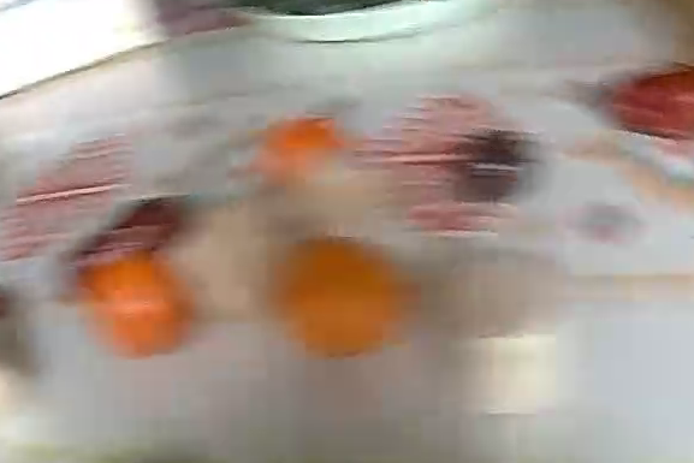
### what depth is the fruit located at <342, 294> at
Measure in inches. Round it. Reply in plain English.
I'd estimate 8 inches.

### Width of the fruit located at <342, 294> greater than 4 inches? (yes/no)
No.

